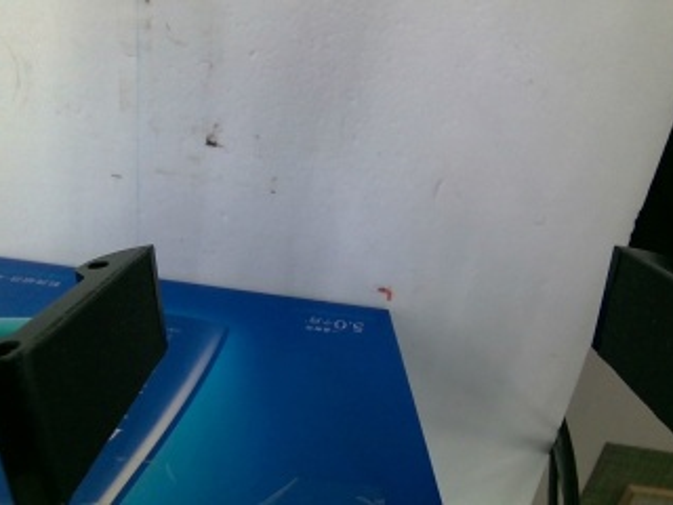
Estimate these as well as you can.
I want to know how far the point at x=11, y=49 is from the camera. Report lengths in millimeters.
Around 232 mm.
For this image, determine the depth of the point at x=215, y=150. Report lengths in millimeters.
Its depth is about 252 mm.
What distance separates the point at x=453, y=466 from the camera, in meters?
0.334 m or so.
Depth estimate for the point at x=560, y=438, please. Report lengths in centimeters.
Somewhere near 32.7 cm.
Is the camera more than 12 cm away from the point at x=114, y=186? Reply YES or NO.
YES
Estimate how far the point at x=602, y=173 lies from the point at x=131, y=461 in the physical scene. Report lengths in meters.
About 0.276 m, straight-line.
